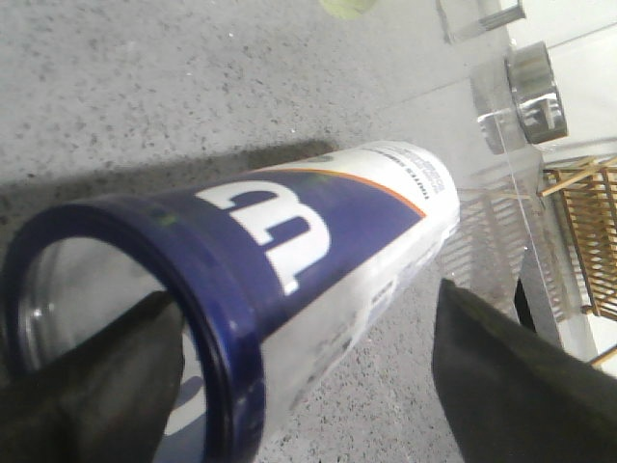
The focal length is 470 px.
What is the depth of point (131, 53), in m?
0.183
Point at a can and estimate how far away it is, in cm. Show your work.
Location: (281, 259)
Edge pixels: (214, 183), (264, 435)
Apparent size = sqrt((264 - 214)^2 + (435 - 183)^2) = 257 px
Physical size: about 6.3 cm
Depth = focal length * physical size / apparent size = 470 * 6.3 / 257 = 11.5 cm
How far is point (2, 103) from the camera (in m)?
0.138
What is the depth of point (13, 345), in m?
0.122
